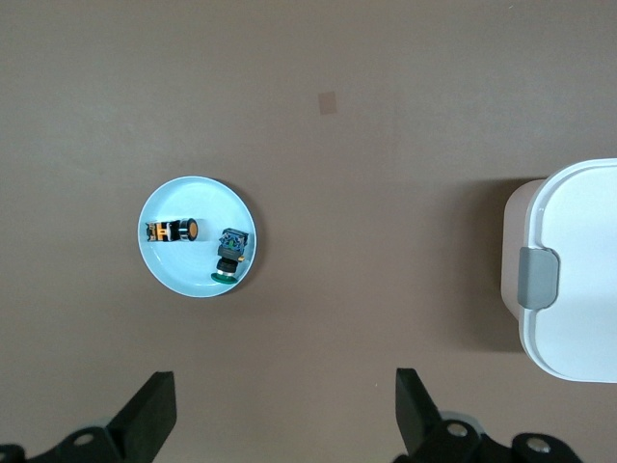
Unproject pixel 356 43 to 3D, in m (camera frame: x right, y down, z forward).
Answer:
(0.061, -0.262, 0.508)

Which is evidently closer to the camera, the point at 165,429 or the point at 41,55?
the point at 165,429

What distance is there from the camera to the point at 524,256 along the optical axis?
390 mm

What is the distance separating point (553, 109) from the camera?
1.624ft

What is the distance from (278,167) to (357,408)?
0.398 metres

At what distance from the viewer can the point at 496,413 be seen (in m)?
0.571

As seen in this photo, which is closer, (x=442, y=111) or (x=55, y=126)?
(x=442, y=111)

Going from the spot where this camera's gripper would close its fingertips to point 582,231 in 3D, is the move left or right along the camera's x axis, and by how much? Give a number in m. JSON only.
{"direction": "right", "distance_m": 0.285}

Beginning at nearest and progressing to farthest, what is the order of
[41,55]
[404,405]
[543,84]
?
[404,405]
[543,84]
[41,55]

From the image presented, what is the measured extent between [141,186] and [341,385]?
0.442 metres

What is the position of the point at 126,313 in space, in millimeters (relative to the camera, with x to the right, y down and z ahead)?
(-305, 127, 612)

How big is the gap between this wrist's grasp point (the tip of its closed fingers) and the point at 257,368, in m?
0.471

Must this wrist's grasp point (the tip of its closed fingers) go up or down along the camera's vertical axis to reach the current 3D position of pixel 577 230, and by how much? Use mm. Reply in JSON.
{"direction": "up", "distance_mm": 68}

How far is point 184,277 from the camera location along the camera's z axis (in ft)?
1.928

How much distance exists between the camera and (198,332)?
1.981 ft

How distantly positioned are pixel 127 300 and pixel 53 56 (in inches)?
15.31

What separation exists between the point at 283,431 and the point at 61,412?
0.401 metres

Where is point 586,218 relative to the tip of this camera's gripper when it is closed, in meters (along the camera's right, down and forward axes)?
(0.287, -0.080, 0.208)

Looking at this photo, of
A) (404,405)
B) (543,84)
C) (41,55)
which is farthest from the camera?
(41,55)

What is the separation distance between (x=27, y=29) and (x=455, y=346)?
2.620ft

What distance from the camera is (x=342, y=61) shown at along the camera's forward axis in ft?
1.686

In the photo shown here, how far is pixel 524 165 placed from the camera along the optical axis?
1.673ft

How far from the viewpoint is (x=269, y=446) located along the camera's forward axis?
2.046ft

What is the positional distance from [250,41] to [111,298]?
45.7cm

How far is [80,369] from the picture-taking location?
0.639 metres

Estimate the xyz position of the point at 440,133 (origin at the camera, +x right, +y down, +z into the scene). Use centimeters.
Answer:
(17.8, -14.1, 51.5)

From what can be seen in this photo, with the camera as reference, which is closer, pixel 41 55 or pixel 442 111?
pixel 442 111
